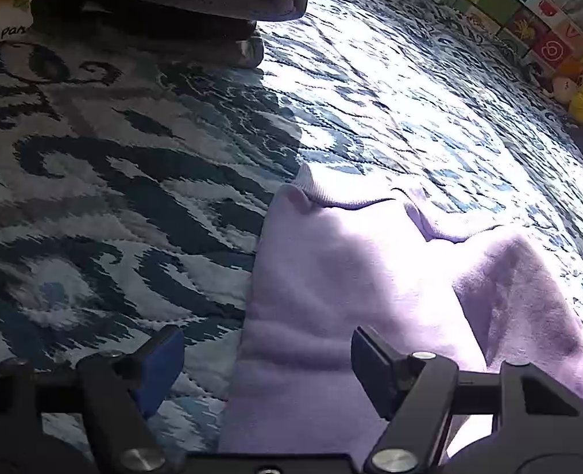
The additional distance from the camera to the blue patterned quilt @ <49, 186>, beyond the spot at pixel <63, 432>, is 3 in.
The spot at pixel <90, 87> sits 12 in from the camera.
The depth of the spot at pixel <38, 149> is 9 in.
In this image, the depth of the spot at pixel <309, 15> is roughly 28 in.
